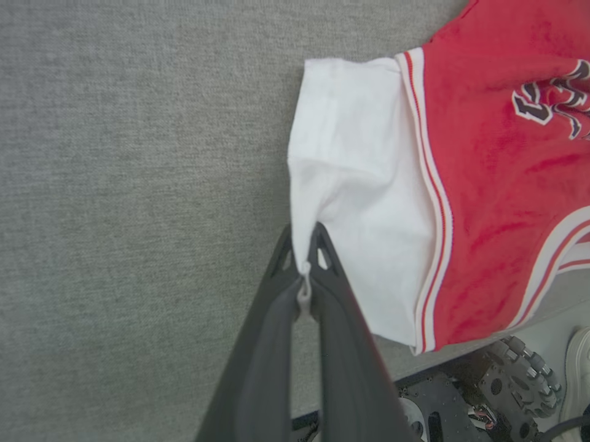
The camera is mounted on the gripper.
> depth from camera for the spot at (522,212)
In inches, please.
about 7.6 inches
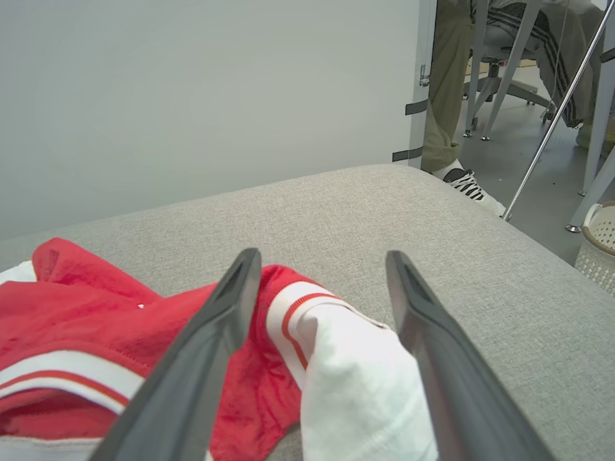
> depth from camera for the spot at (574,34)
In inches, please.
about 43.3 inches
